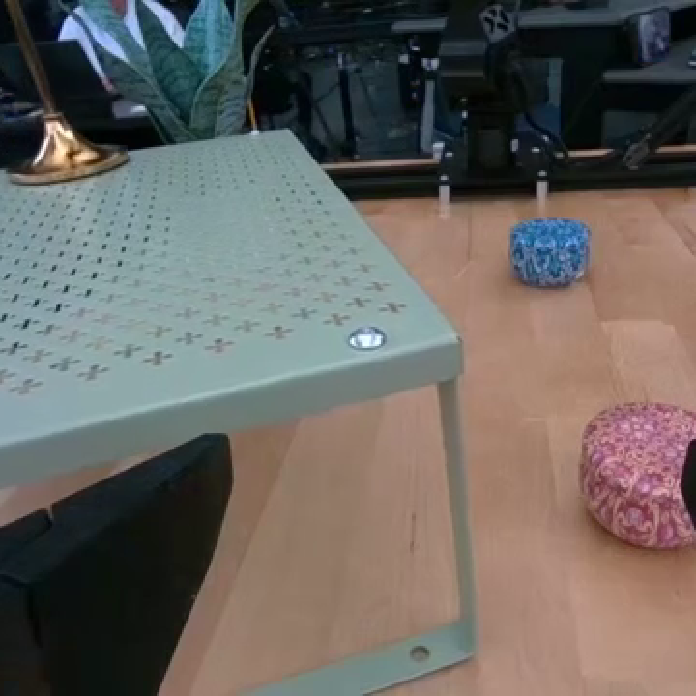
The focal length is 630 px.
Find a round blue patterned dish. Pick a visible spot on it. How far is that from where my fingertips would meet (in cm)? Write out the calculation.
Where the fingertips would meet: pixel (454, 464), depth ≈ 11.0 cm
Round blue patterned dish: pixel (548, 238), depth ≈ 48.7 cm
Ahead = object depth - fingertip depth = 48.7 - 11.0 = 37.7 cm
Right of the fingertips ≈ 10.8 cm
Down from the fingertips ≈ -10.9 cm
Total distance = √(ahead² + right² + down²) = √(37.7² + 10.8² + (-10.9)²) = 40.7 cm
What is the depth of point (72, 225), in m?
0.275
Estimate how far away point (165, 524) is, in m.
0.084
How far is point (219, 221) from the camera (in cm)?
26.5
